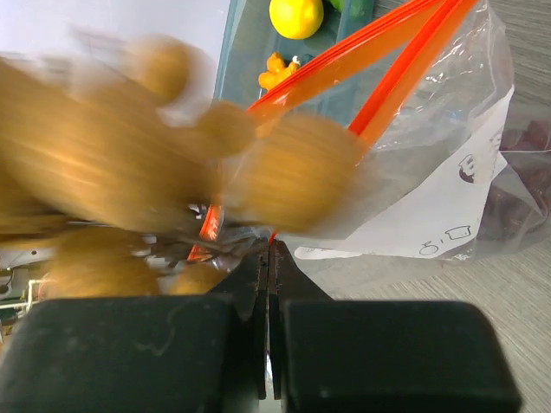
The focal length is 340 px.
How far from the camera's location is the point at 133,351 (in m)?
0.03

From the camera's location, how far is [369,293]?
0.39 m

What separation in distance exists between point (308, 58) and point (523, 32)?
0.25m

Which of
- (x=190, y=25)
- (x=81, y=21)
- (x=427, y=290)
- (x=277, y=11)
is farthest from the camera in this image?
(x=190, y=25)

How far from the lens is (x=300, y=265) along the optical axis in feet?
1.57

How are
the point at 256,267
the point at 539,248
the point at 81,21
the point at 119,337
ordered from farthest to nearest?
1. the point at 81,21
2. the point at 539,248
3. the point at 256,267
4. the point at 119,337

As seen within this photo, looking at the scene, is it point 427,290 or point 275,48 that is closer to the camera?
point 427,290

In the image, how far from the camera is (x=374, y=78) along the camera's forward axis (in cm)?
37.8

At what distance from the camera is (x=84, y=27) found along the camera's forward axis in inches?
22.76

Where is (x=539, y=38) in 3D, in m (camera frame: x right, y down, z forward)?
(0.212, -0.135, 0.270)

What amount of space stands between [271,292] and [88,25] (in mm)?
677

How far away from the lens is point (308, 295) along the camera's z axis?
0.08m

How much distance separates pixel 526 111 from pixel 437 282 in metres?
0.17

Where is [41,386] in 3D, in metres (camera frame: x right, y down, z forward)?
(-0.021, 0.016, 0.030)

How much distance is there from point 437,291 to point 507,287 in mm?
61

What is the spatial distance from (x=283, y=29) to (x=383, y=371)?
1.565ft

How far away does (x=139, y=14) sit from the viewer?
0.60 metres

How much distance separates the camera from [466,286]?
0.31 metres

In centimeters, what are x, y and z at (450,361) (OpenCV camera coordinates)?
(1.6, 1.4, 3.1)

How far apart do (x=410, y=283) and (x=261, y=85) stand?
354 millimetres

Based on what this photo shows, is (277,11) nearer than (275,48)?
Yes

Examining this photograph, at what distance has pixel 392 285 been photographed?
14.36 inches

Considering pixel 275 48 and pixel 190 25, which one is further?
pixel 190 25
